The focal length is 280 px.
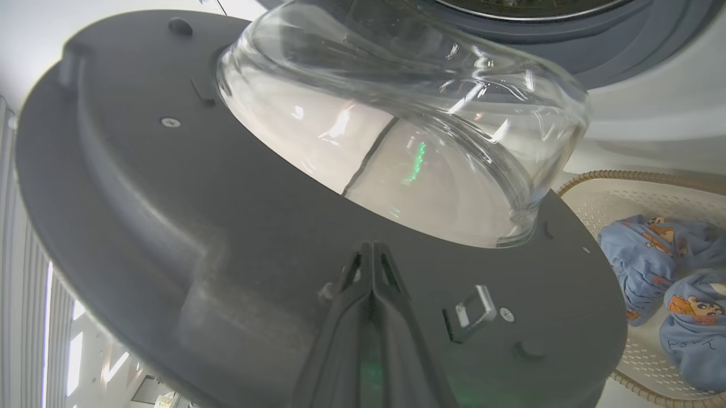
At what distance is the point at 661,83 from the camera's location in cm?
19.5

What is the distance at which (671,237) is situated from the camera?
1.023 ft

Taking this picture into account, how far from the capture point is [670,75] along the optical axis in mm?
182

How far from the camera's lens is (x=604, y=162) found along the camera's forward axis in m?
0.40

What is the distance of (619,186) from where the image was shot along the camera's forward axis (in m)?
0.39

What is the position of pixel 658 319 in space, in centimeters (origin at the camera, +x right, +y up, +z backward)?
(39.5, -15.5, -35.4)

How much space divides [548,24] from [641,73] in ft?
0.44

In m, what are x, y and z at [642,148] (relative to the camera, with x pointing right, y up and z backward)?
(0.305, 0.061, -0.293)

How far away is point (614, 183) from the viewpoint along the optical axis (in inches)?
15.30

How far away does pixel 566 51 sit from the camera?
0.26m

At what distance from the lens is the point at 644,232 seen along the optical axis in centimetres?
32.9

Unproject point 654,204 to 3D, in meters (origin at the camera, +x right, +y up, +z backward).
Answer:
(0.412, -0.001, -0.379)

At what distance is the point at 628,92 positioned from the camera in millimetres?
226

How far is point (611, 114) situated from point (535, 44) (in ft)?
0.35
